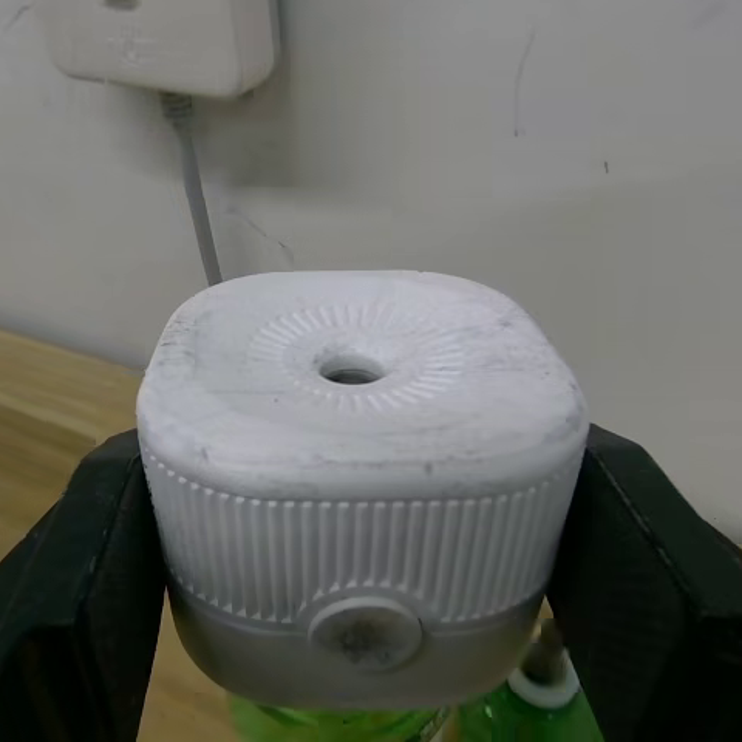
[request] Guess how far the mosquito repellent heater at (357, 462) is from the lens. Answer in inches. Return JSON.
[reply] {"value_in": 2.4}
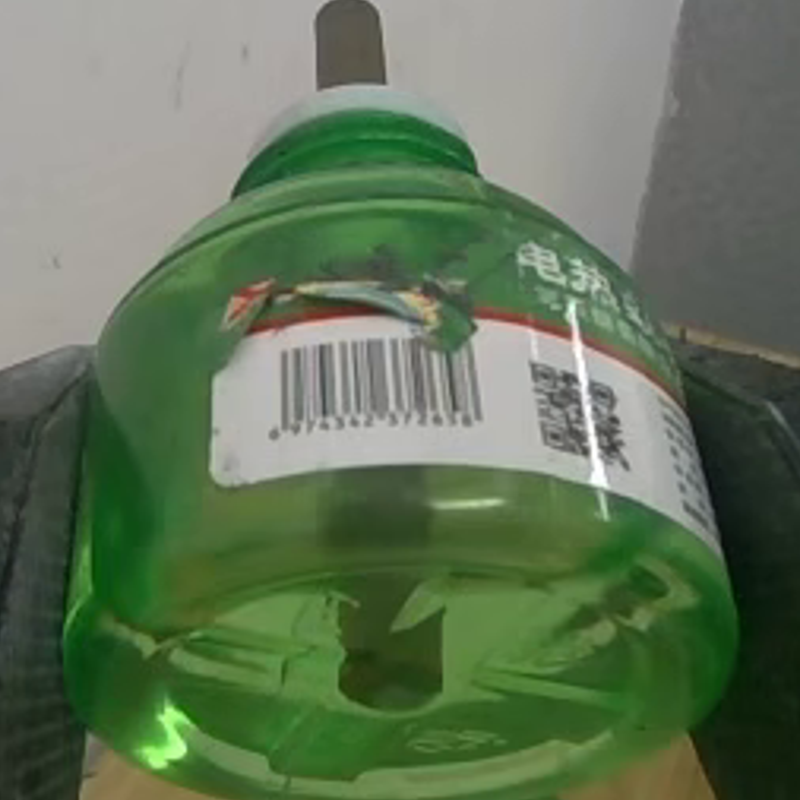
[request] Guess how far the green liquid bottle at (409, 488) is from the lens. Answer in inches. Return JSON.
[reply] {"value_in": 2.5}
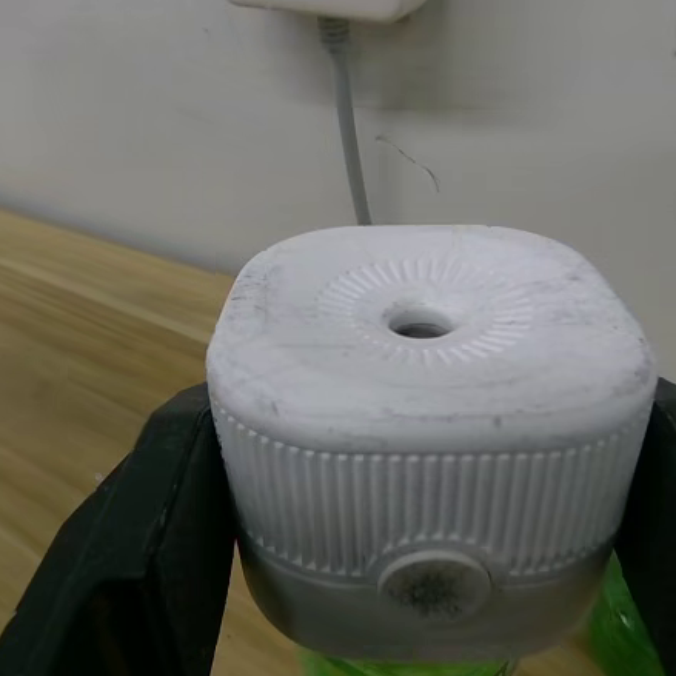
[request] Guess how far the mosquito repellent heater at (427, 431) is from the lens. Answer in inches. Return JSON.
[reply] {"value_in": 2.4}
